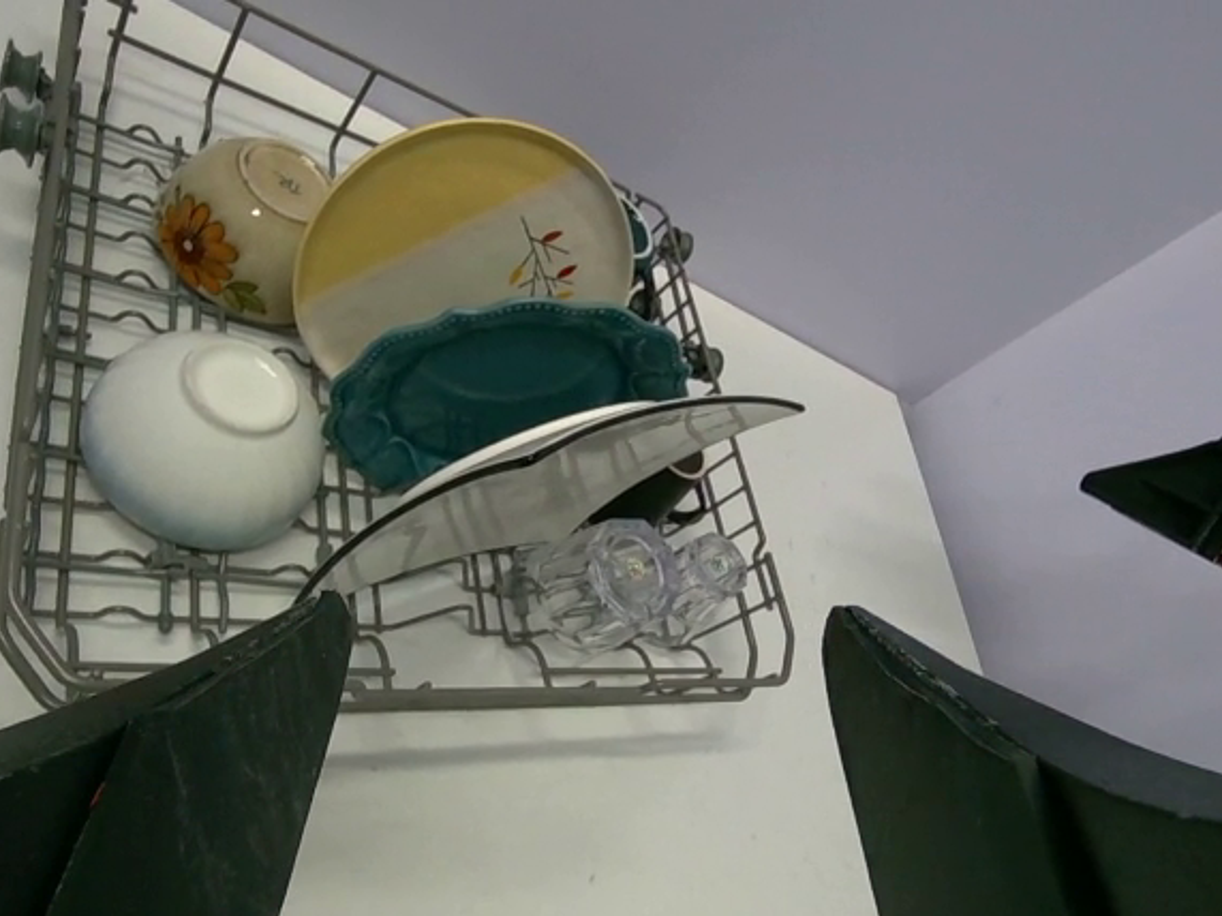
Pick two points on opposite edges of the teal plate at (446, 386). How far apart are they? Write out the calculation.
True span ≈ 18.5 cm
Opposite edges: (325, 433), (652, 325)
Span in the image = √((652 - 325)² + (433 - 325)²) = 344 px
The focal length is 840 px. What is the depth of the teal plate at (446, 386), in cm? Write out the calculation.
Depth = focal length × true span / span in the image = 840 × 18.5 / 344 = 45.2 cm
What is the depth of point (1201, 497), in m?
0.49
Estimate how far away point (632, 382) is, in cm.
49.1
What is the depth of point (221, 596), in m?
0.43
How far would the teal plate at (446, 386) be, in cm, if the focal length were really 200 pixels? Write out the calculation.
Depth = focal length × true span / span in the image = 200 × 18.5 / 344 = 10.8 cm
